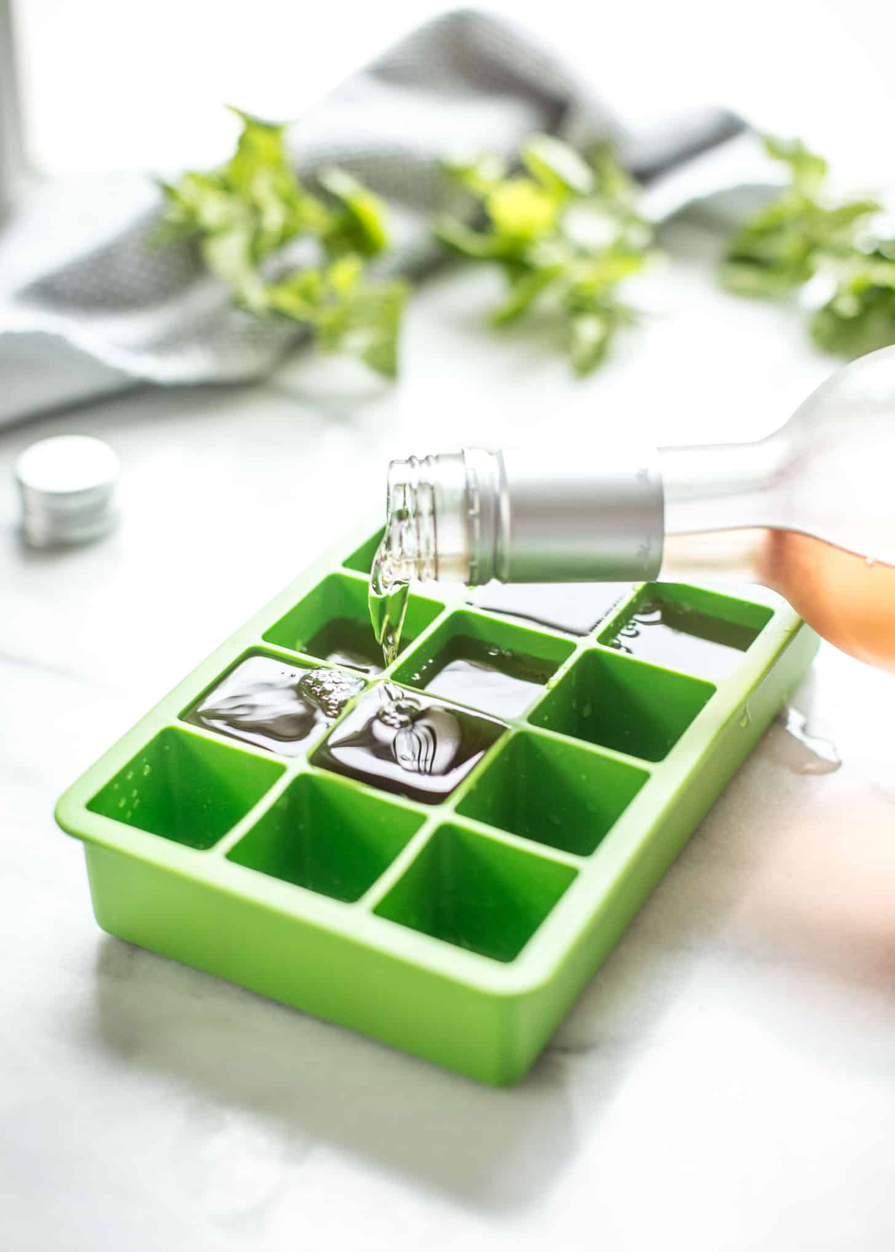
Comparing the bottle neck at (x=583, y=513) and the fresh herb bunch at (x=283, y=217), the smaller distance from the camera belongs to the bottle neck.
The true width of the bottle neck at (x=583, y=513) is 26 millimeters.
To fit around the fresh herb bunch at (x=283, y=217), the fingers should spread 52 millimeters.
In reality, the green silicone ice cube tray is 122 millimeters wide.
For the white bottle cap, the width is 32 millimeters.
